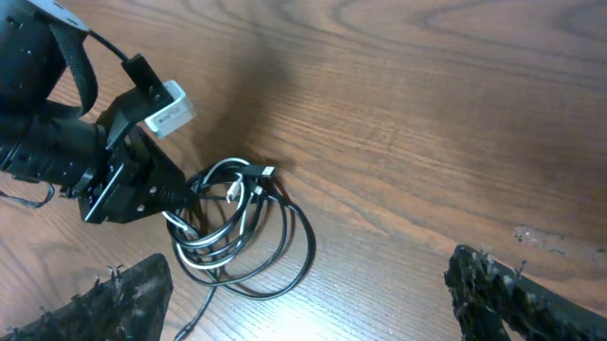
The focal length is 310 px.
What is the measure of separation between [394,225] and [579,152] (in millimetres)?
171

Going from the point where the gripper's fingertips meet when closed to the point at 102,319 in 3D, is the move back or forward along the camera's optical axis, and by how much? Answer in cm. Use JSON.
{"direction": "back", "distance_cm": 3.1}

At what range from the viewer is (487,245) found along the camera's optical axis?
0.891ft

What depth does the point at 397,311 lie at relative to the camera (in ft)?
0.927

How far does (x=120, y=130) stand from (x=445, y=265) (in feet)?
1.015

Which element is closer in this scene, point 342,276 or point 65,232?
point 342,276

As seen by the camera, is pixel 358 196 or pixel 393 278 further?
pixel 358 196

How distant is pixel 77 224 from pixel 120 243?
0.327 feet

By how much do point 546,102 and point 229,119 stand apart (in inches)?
13.72

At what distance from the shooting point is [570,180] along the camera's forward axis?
0.864 feet

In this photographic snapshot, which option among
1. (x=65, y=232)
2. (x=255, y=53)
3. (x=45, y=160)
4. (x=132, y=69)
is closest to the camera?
(x=45, y=160)

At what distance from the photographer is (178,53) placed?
478mm

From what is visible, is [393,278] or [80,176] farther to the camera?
[393,278]

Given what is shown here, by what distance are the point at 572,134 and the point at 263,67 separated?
342 millimetres

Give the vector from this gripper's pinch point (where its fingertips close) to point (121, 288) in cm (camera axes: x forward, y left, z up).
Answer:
(-2.3, 4.2, 0.7)

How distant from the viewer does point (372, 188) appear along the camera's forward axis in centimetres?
32.0

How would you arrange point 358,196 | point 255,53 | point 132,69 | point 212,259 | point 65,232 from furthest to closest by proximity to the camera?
point 65,232
point 255,53
point 212,259
point 358,196
point 132,69

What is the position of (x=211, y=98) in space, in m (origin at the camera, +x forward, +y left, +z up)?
(0.429, 0.124, 0.099)

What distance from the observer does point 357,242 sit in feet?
1.021

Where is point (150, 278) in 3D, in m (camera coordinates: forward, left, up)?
(0.081, 0.040, -0.029)

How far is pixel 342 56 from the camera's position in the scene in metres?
0.374

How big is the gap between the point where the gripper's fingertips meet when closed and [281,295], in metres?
0.249

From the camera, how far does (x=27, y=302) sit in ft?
1.479

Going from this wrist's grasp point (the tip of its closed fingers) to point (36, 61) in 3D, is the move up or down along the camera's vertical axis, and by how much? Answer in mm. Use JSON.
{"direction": "up", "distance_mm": 107}

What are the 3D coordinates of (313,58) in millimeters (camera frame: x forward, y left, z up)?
(388, -16, 140)

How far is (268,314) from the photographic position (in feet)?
1.058

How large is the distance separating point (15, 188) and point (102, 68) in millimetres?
260
